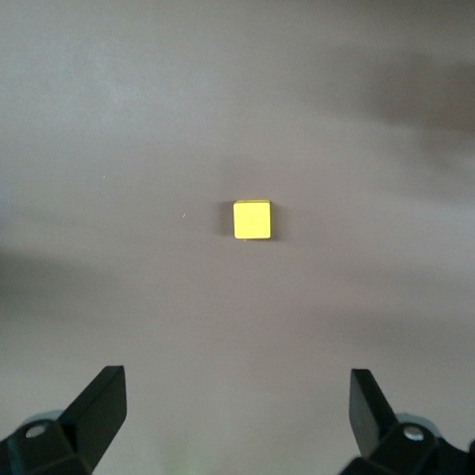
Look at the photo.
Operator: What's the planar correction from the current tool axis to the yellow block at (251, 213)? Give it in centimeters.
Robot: 0.6cm left and 5.3cm up
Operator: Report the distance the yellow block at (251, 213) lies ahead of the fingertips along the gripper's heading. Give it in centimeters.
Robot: approximately 36.7cm
